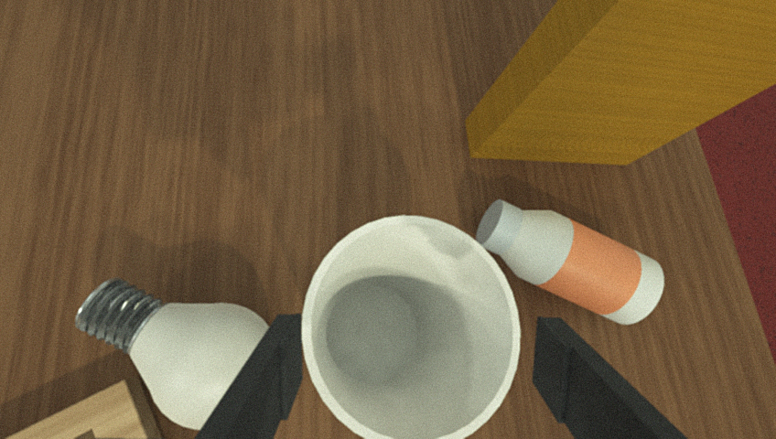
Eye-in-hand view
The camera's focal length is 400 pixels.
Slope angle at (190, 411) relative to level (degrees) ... 42
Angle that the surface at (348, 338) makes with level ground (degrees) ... 0
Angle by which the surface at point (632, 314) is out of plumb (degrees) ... 28
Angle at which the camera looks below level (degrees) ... 68
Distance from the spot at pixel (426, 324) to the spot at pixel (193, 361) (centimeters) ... 11
